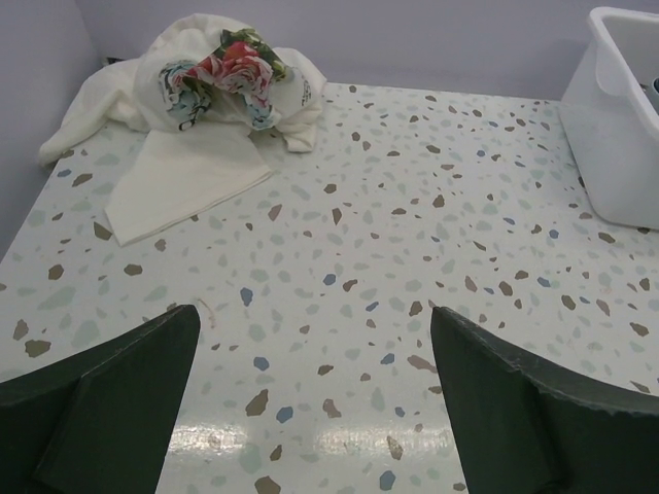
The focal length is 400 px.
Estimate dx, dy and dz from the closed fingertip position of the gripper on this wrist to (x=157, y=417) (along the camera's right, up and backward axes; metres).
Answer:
(-0.042, -0.023, 0.036)

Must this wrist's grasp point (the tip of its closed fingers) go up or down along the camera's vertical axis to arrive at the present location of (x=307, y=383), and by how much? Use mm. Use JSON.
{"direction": "down", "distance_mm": 97}

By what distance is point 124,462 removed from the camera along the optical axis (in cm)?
9.4

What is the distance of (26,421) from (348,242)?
16.03 inches

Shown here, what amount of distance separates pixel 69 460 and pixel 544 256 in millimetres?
505

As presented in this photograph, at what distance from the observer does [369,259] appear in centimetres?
45.3

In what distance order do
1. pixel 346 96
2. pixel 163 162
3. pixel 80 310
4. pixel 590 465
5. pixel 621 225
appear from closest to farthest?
pixel 590 465 → pixel 80 310 → pixel 163 162 → pixel 621 225 → pixel 346 96

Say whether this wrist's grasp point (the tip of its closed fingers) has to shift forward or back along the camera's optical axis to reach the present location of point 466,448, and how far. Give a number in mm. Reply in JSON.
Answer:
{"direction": "back", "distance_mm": 38}

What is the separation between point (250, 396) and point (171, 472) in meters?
0.08

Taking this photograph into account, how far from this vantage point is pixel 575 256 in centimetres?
48.4

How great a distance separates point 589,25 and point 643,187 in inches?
9.88

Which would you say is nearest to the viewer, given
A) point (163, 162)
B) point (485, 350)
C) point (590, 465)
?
point (590, 465)

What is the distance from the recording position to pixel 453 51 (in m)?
0.65

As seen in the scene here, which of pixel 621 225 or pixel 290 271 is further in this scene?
pixel 621 225

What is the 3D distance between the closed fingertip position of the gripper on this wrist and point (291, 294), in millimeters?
273

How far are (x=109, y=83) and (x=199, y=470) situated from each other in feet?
1.60

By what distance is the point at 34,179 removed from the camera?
0.50m

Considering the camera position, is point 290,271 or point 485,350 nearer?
point 485,350

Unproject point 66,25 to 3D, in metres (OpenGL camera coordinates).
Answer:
(-0.381, 0.318, -0.562)

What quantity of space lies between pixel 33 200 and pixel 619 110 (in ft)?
2.38

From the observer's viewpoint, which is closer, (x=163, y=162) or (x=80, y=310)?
(x=80, y=310)

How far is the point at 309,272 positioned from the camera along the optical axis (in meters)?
0.43

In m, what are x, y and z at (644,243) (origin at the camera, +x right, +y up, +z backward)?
(0.394, 0.009, -0.507)

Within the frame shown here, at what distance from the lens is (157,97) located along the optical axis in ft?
1.53

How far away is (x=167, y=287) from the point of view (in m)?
0.41

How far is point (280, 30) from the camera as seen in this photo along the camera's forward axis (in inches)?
24.33

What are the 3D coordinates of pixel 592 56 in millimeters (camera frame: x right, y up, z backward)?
(355, 269, -549)
